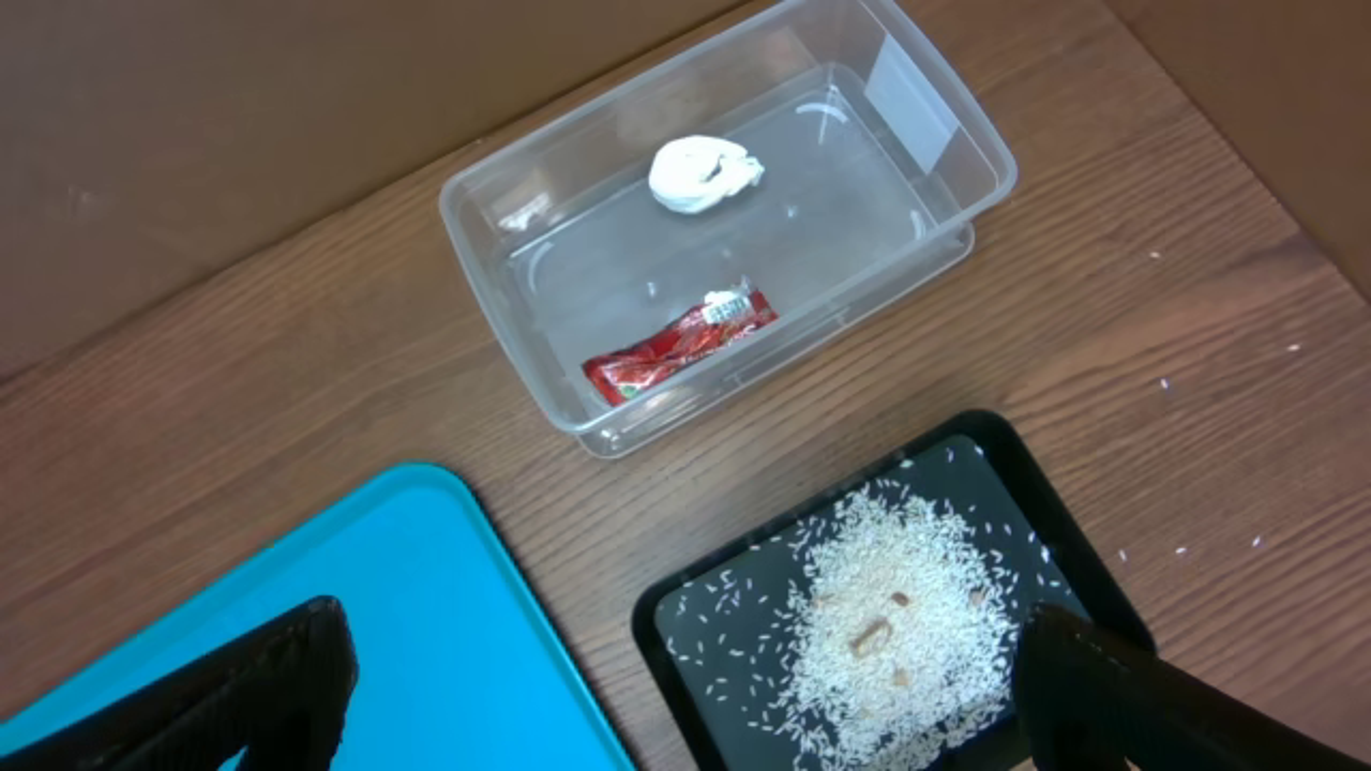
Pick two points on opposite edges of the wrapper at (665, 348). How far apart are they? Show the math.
Real size ≈ 13.5 cm
Opposite edges: (596, 387), (763, 295)
Apparent size = √((763 - 596)² + (387 - 295)²) = 191 px
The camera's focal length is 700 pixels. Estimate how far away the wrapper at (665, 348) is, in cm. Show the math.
Distance = focal length × real size / apparent size = 700 × 13.5 / 191 = 49.5 cm
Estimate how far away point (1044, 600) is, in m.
0.446
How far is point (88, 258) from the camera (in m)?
0.469
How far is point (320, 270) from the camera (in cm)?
54.2
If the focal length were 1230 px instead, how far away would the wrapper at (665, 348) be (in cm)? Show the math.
Distance = focal length × real size / apparent size = 1230 × 13.5 / 191 = 86.9 cm
